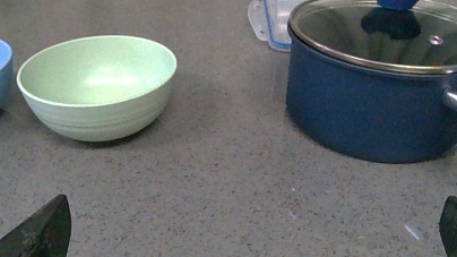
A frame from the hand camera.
Q1. Need the left-right offset of the dark navy pot at (x=390, y=71) wrt the fingertips.
Options: left 120 mm | right 120 mm
A1. right 120 mm

Q2. How far forward, along the gripper's axis, is the dark navy pot at (x=390, y=71) from the tips of the jaws?
Options: 214 mm | 460 mm
A2. 214 mm

